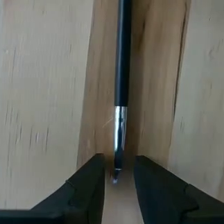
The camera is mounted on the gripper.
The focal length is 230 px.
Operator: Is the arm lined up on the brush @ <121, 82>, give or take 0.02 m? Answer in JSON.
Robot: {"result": false}
